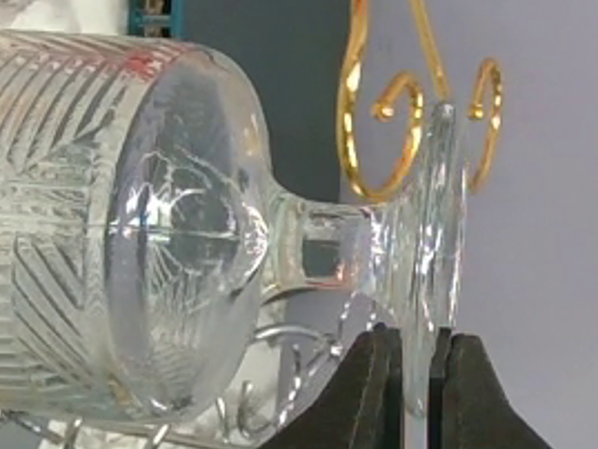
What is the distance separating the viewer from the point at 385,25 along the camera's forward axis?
934 mm

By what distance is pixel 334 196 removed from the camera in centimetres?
90.9

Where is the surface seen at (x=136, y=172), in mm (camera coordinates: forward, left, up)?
(135, 23, 8)

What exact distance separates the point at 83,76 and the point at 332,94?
748mm

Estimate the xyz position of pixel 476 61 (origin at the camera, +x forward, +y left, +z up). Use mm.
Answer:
(884, -183, 169)

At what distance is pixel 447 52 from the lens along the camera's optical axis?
899 mm

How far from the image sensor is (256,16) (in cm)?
74.3

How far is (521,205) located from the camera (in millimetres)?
856

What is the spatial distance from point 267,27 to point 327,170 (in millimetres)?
179

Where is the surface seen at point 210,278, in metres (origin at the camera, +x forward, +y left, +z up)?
(0.143, 0.014, -0.009)

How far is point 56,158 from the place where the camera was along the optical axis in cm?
13.6

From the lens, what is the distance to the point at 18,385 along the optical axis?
5.58 inches

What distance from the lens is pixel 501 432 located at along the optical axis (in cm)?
9.4

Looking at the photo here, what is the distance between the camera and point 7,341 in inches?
5.40

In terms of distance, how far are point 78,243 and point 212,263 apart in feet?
0.07

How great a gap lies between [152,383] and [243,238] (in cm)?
2.7
